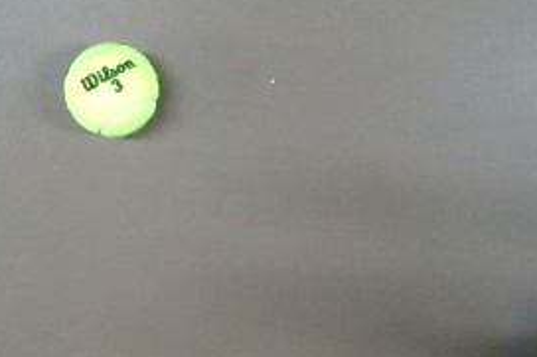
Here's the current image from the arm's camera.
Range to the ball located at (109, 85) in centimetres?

53.9

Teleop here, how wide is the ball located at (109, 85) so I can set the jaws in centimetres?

6.8

